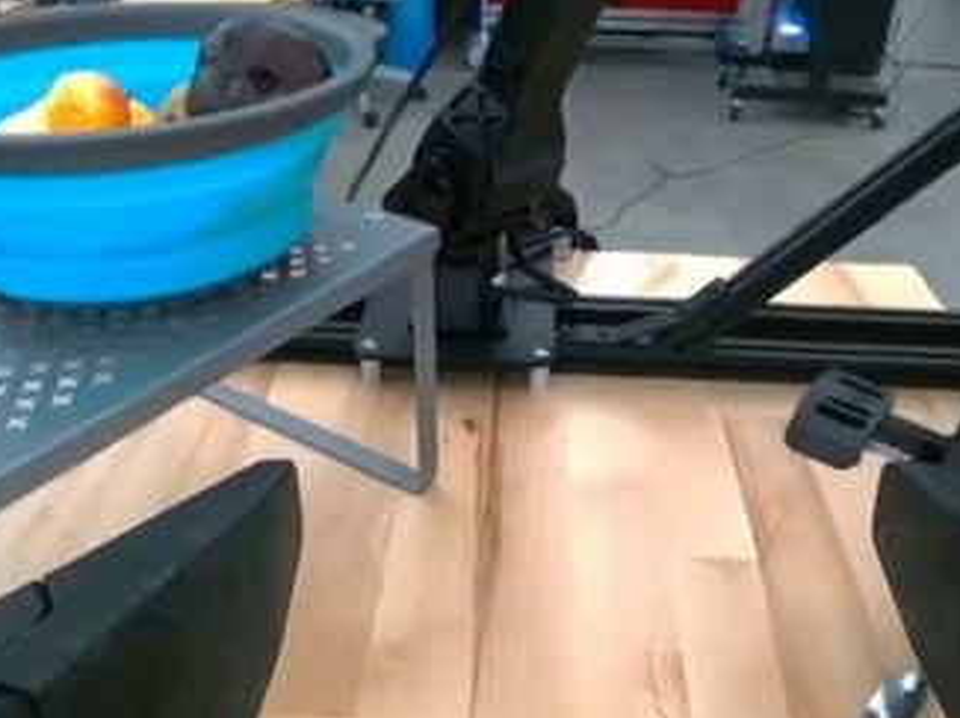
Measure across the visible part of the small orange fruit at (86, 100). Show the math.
True size ≈ 2.9 cm
Opposite edges: (44, 104), (127, 98)
Size in the image = √((127 − 44)² + (104 − 98)²) = 83 px
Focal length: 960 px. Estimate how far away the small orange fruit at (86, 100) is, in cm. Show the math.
Distance from the camera = focal length × true size / size in the image = 960 × 2.9 / 83 = 33.5 cm
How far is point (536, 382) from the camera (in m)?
0.597
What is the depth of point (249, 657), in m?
0.091
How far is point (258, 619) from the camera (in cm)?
9.3
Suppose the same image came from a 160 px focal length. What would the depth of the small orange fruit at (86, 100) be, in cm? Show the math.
Distance from the camera = focal length × true size / size in the image = 160 × 2.9 / 83 = 5.6 cm
